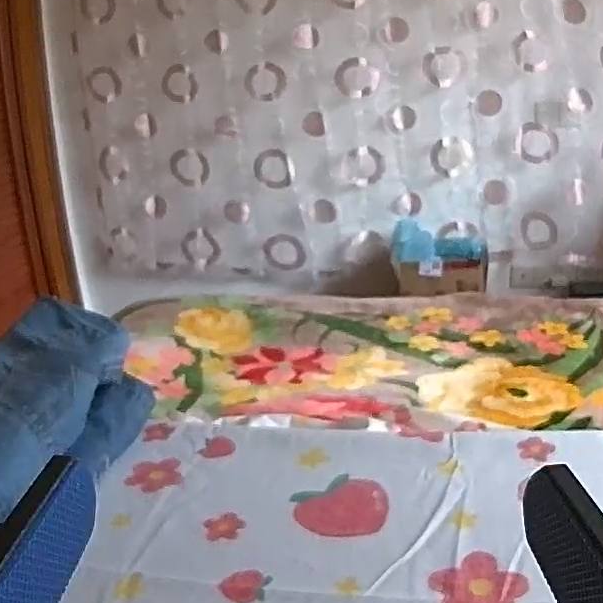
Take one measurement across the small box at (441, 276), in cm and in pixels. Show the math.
Real size: about 29.3 cm
Edge pixels: (398, 279), (486, 274)
Apparent size = sqrt((486 - 398)^2 + (279 - 274)^2) = 88 px
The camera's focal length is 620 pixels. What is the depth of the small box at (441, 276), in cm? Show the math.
Depth = focal length * real size / apparent size = 620 * 29.3 / 88 = 206.4 cm
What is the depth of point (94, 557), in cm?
43.3
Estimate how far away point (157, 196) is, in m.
2.31
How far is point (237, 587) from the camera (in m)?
0.40
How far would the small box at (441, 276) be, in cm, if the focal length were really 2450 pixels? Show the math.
Depth = focal length * real size / apparent size = 2450 * 29.3 / 88 = 815.7 cm
